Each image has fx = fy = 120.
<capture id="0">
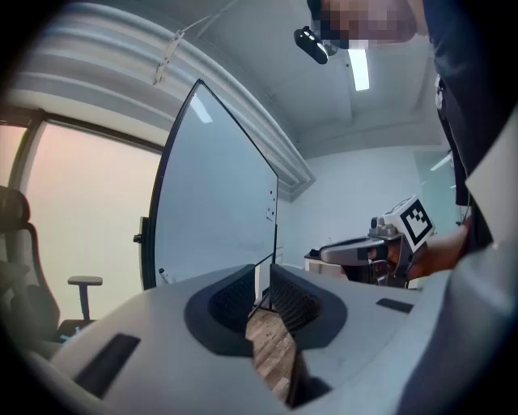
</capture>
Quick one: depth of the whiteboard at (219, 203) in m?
I'd estimate 0.53 m.
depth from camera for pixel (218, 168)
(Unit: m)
Approximately 0.52 m.
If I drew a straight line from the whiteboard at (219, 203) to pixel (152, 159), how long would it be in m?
0.93 m or so.
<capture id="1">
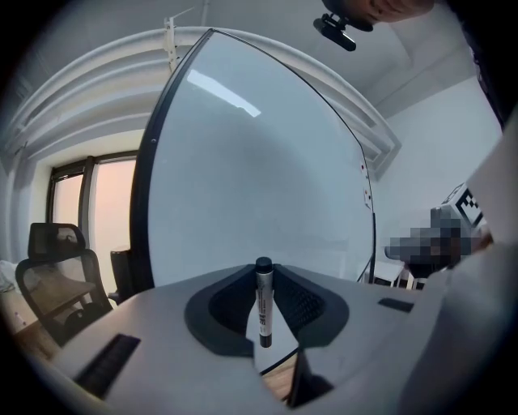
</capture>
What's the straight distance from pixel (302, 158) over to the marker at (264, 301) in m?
Roughly 0.26 m.
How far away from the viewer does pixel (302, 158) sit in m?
Somewhere near 0.25 m.
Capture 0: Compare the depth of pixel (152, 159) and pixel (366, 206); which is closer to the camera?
Pixel (152, 159).
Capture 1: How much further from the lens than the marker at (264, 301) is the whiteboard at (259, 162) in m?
About 0.08 m.
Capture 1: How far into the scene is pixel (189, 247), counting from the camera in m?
I'd say 0.12 m.
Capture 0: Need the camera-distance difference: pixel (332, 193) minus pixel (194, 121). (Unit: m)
It's 1.71 m deeper.
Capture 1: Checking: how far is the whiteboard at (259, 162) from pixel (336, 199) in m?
Estimated: 0.28 m.
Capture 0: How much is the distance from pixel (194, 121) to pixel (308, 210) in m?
About 2.30 m.
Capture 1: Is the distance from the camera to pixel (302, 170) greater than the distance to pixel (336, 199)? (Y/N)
N
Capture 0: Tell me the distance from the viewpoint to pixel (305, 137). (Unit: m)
Its depth is about 2.57 m.
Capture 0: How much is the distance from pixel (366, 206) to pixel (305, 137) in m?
1.98 m
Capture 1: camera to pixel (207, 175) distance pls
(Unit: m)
Approximately 0.14 m.
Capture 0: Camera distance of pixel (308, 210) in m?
It's 2.31 m away.
